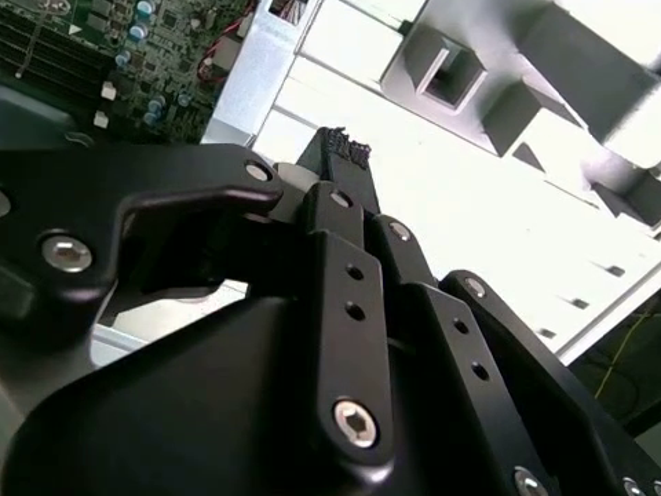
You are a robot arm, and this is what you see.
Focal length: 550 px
Pixel column 18, row 267 has a depth from the camera of 65 mm.
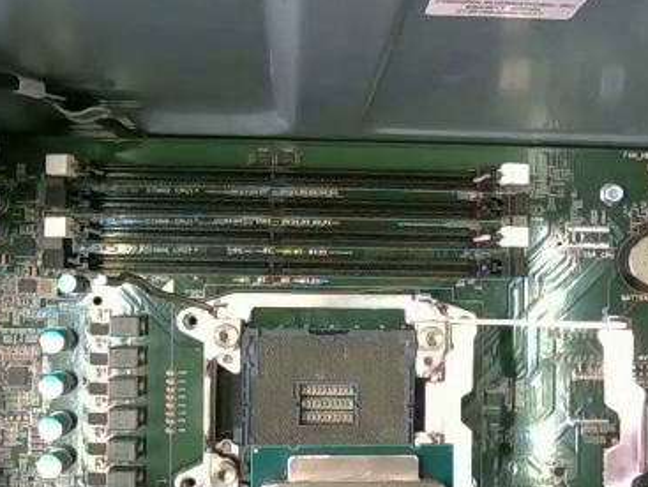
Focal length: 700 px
Pixel column 278, row 230 has a depth from the camera of 242 mm.
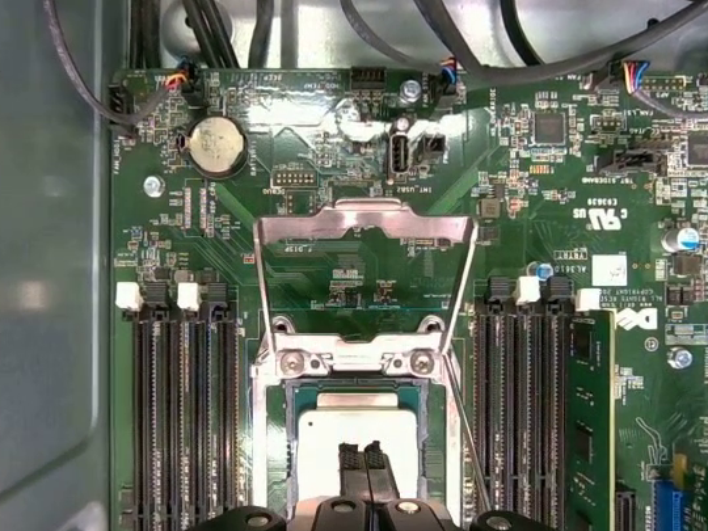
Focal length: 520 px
Pixel column 5, row 270 has a depth from the camera of 130 mm.
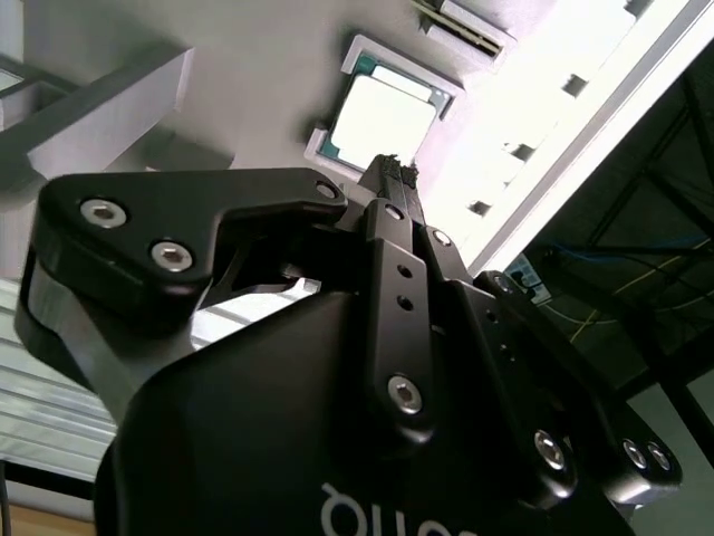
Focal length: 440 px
Pixel column 77, row 28 has a depth from the camera of 208 mm.
